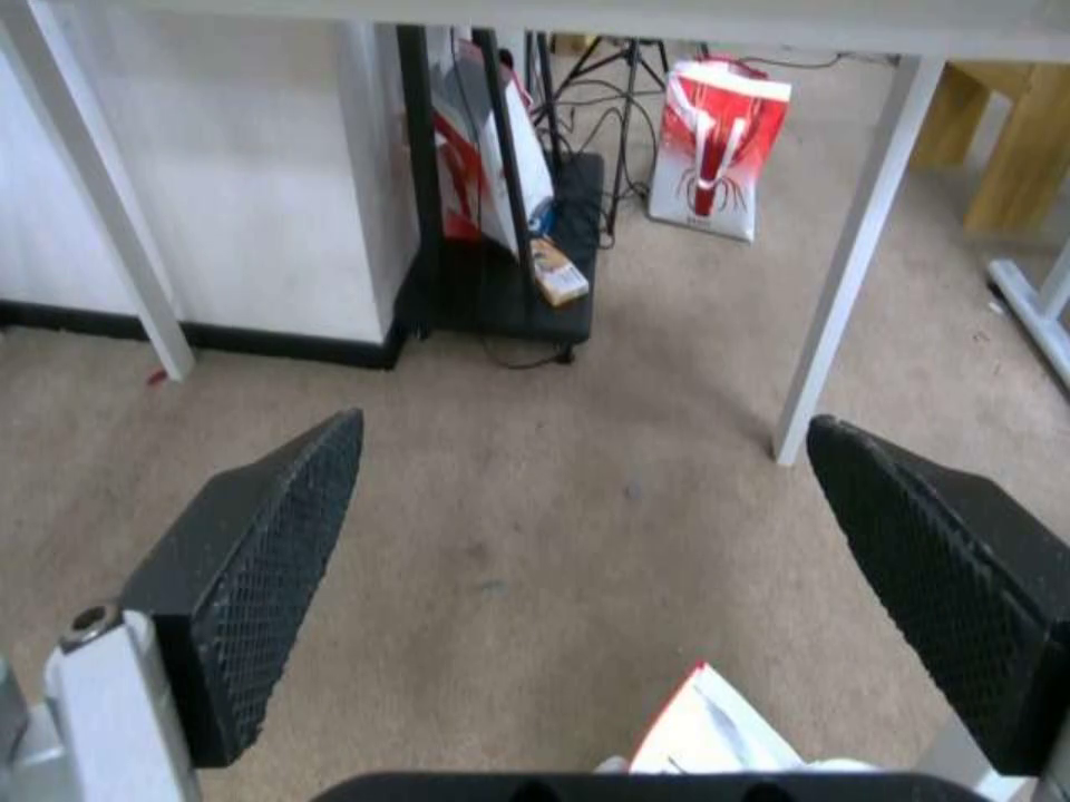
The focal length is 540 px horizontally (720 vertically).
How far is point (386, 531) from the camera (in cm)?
89.2
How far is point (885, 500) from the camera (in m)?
0.096
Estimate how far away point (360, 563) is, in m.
0.857
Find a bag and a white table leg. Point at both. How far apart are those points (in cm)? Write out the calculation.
Bag: pixel (722, 118), depth ≈ 132.9 cm
White table leg: pixel (920, 74), depth ≈ 61.9 cm
Gap in the image plane ≈ 24.5 cm
Depth gap = 132.9 - 61.9 = 71.0 cm
Straight-line distance = √(gap in the image plane² + depth gap²) = √(24.5² + 71.0²) = 75.1 cm
